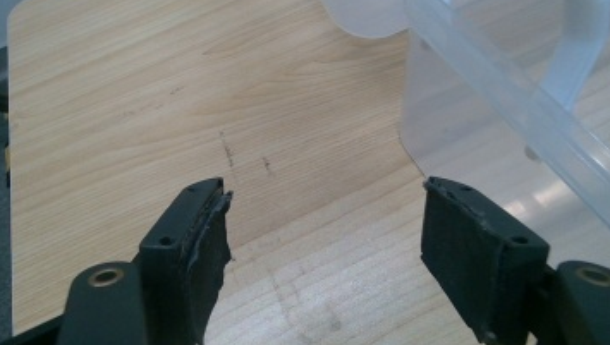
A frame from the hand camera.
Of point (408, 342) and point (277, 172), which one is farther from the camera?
Point (277, 172)
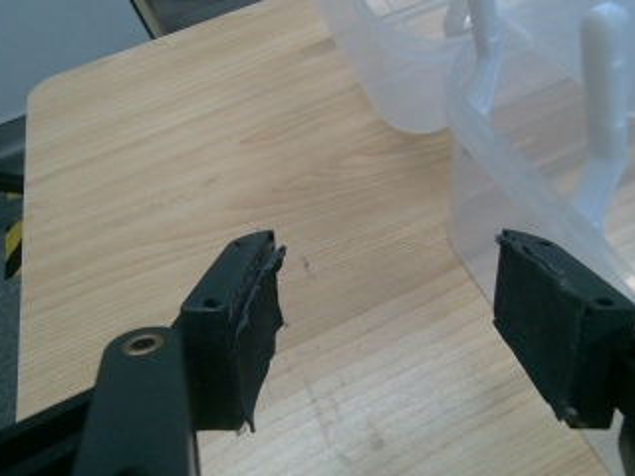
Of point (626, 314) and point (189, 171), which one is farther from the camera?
Point (189, 171)
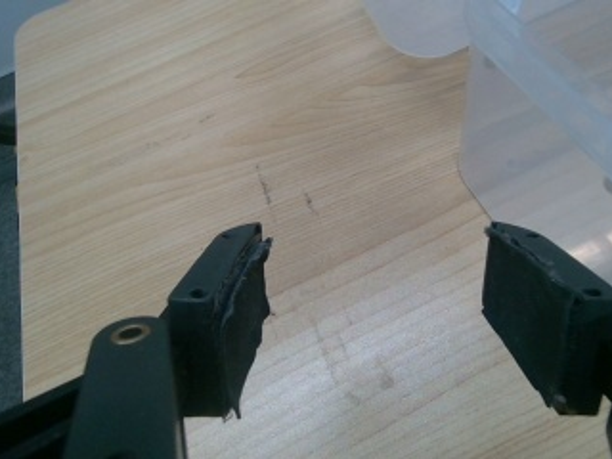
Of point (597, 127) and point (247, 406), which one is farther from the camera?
Point (247, 406)
